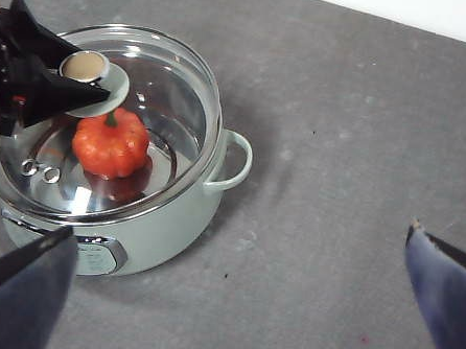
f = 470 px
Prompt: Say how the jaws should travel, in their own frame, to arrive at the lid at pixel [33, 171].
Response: 0.223 meters to the left, 0.136 meters down, 0.347 meters forward

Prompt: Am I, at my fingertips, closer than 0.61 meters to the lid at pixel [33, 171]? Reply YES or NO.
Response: YES

